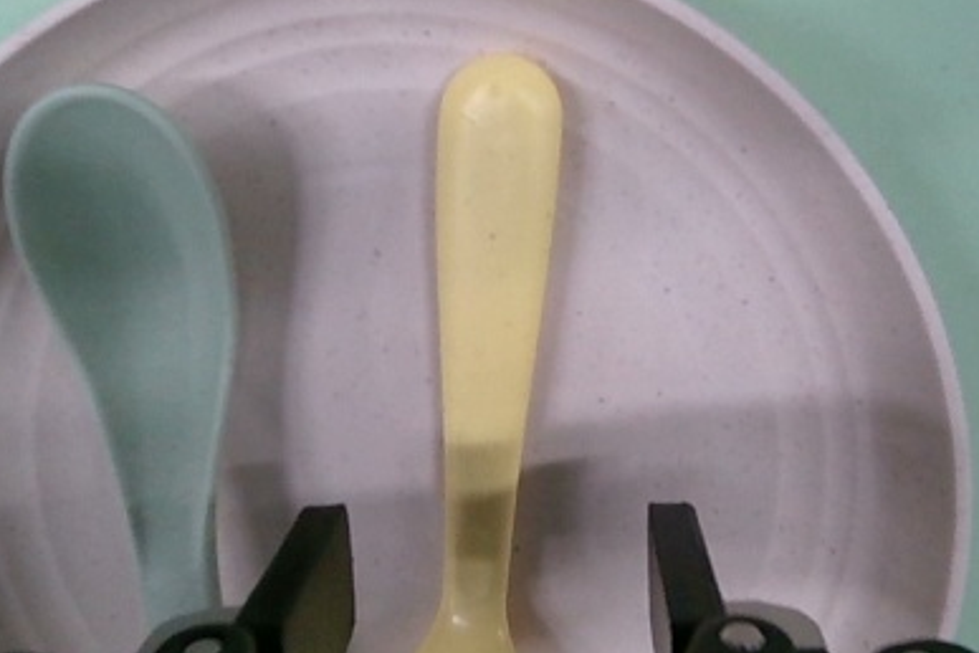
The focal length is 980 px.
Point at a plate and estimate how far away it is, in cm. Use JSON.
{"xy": [745, 355], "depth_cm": 18.5}
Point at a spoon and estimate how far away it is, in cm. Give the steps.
Location: (115, 213)
Edge pixels: (70, 86), (211, 489)
Apparent size = √((211 − 70)² + (489 − 86)²) = 427 px
Real size ≈ 7.6 cm
Depth = focal length × real size / apparent size = 980 × 7.6 / 427 = 17.4 cm
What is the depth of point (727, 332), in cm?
18.5
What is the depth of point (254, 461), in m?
0.189
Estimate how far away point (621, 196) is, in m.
0.183
